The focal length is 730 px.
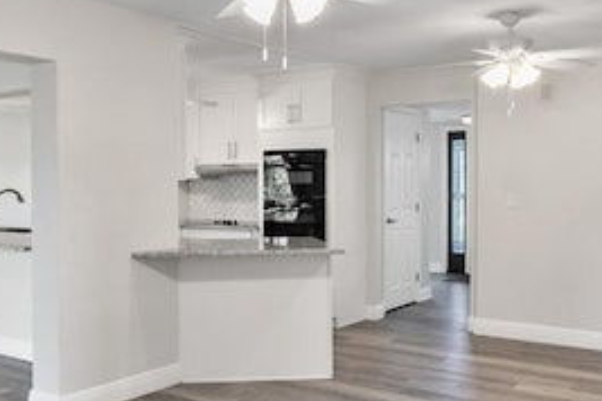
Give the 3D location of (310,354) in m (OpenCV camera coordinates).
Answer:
(0.05, 1.07, 5.12)

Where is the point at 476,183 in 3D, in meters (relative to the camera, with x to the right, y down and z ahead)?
(1.52, -0.15, 6.69)

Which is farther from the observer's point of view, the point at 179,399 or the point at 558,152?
the point at 558,152

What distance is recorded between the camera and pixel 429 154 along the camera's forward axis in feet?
33.7

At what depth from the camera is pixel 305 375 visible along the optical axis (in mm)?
5098

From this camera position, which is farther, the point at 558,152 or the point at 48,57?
the point at 558,152

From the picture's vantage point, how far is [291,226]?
7.14 meters

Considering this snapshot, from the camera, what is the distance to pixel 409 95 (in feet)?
23.4

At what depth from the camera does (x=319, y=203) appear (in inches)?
276

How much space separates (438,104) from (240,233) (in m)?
2.27

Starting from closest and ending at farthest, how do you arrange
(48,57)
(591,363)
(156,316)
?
(48,57)
(156,316)
(591,363)

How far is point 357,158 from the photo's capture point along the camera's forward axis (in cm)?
723

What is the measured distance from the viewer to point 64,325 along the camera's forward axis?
13.5 ft

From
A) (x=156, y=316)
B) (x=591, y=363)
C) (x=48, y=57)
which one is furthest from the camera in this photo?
(x=591, y=363)

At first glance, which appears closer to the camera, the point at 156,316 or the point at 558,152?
the point at 156,316

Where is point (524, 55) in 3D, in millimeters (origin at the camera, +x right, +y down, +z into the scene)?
(1442, -955, 5026)

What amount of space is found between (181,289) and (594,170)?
3.42 m

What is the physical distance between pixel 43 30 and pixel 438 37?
9.60 ft

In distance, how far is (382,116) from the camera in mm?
7359

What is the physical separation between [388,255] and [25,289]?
3789 mm

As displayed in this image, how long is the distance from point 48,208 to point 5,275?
1.73m

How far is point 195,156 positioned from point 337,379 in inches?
132

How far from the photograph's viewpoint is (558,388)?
16.3 ft
